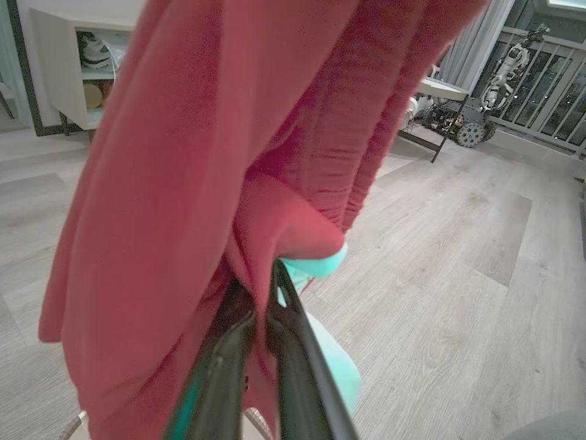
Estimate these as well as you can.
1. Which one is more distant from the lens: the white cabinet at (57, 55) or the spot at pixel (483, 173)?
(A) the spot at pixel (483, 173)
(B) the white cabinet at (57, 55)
(A)
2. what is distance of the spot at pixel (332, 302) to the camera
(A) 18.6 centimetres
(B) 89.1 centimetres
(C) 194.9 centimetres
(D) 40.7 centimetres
(B)
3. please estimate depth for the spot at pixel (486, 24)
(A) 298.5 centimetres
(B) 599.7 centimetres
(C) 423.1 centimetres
(A)
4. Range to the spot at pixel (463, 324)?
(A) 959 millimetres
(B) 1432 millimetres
(A)
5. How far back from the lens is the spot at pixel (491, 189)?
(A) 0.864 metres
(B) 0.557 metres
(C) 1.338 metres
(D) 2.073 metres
(D)
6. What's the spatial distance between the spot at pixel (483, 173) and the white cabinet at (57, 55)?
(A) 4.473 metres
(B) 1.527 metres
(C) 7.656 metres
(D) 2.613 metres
(D)
